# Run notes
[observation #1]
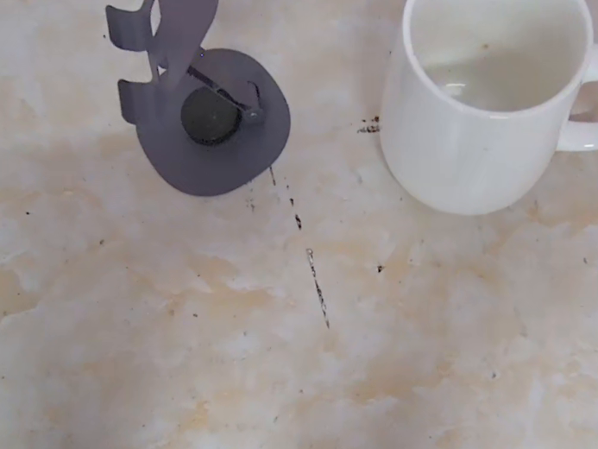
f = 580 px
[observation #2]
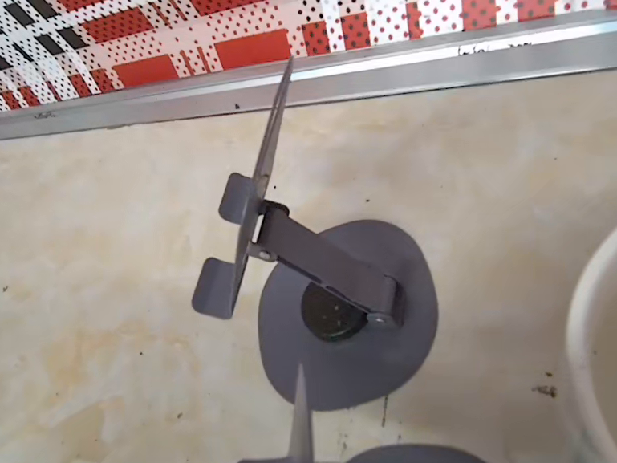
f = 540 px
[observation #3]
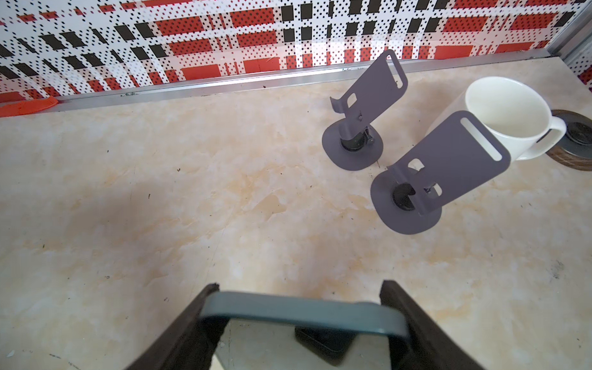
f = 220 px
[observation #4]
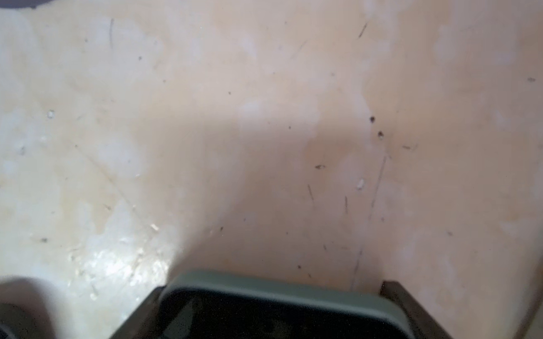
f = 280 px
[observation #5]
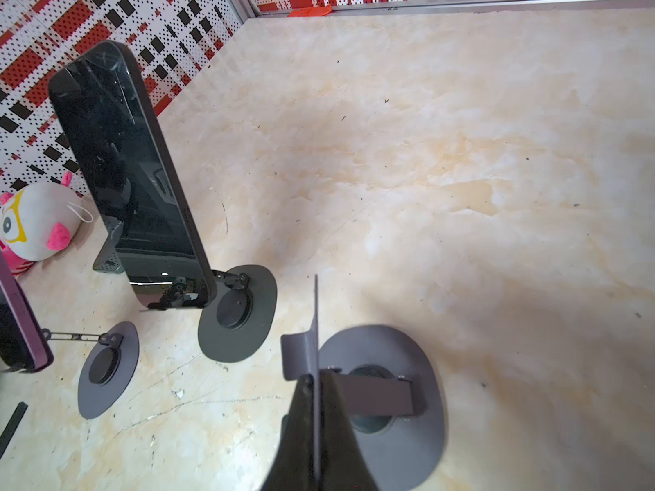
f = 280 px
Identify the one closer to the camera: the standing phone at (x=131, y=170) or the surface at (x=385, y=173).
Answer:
standing phone at (x=131, y=170)
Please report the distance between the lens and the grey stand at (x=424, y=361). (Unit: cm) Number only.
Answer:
17.3
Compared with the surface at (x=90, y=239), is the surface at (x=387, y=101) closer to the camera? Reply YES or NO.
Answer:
YES
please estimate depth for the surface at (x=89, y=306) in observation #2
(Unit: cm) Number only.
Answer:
31.6
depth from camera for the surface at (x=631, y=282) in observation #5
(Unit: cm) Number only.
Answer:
15.2
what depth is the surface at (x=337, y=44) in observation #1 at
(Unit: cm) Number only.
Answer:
35.9
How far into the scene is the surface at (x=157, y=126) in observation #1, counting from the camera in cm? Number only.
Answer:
34.9
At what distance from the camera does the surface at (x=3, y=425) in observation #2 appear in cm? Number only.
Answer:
29.6
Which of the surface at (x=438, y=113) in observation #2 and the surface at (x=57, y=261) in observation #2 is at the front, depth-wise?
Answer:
surface at (x=438, y=113) in observation #2
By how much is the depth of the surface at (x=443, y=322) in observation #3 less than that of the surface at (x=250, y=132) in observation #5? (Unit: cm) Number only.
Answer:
15.3
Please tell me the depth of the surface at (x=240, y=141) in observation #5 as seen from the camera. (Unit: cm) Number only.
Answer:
37.2
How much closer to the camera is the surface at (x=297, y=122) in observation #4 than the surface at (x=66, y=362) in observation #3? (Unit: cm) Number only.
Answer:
13.5
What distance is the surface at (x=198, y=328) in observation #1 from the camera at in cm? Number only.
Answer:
30.5
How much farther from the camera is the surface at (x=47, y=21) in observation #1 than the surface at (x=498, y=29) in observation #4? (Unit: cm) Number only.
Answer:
29.5
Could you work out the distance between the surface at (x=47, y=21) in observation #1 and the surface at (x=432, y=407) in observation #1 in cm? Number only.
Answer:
30.9
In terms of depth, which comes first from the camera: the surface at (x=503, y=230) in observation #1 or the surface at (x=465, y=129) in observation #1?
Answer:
surface at (x=465, y=129) in observation #1
